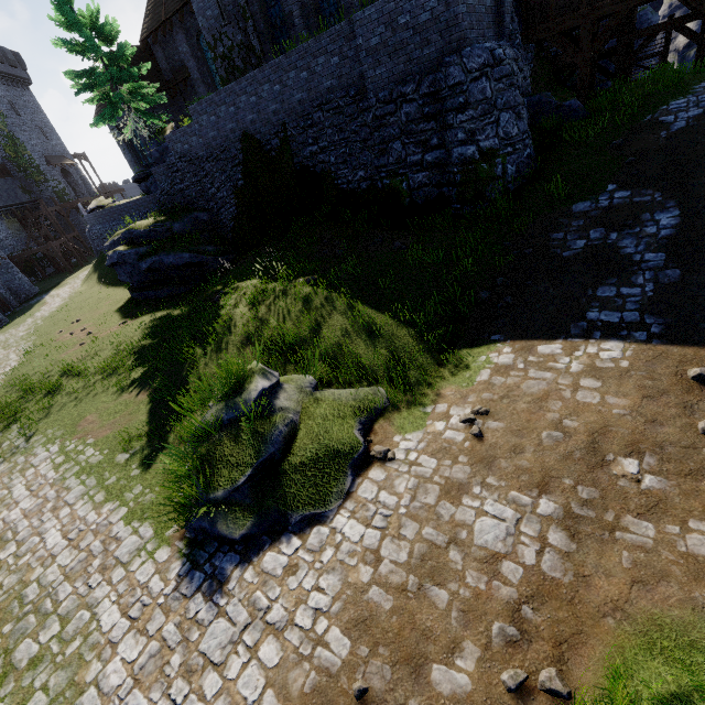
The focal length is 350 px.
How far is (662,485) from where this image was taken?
14.9 feet

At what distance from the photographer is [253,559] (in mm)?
5516

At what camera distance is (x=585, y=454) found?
16.8 feet

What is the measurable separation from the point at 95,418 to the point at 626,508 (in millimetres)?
12798

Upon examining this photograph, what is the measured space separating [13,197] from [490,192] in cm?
5178

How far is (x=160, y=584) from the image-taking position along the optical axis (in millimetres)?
5594

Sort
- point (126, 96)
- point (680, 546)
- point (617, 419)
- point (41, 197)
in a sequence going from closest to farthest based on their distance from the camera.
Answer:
point (680, 546) → point (617, 419) → point (126, 96) → point (41, 197)

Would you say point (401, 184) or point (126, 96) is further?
point (126, 96)

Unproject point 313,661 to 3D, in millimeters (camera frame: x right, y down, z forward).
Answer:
(-470, 3712, 4234)

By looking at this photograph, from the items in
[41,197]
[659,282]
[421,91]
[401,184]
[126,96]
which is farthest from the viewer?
[41,197]

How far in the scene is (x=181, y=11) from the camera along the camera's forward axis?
22391 mm

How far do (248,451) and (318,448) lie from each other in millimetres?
1248

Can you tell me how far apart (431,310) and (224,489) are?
6259mm

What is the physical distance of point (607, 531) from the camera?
14.3 feet

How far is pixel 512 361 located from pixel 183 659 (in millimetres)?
7070

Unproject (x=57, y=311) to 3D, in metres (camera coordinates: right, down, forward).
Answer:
(-19.71, -2.76, 23.58)

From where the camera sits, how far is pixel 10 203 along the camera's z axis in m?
38.1

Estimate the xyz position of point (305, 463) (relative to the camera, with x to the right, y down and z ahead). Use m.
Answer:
(-0.83, 1.97, 6.27)

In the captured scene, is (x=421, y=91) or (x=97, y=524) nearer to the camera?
(x=97, y=524)

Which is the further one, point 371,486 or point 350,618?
point 371,486

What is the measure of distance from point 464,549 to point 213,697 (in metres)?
3.53

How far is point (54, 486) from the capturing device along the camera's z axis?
8414mm

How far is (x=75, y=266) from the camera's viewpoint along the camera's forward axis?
40.4 meters
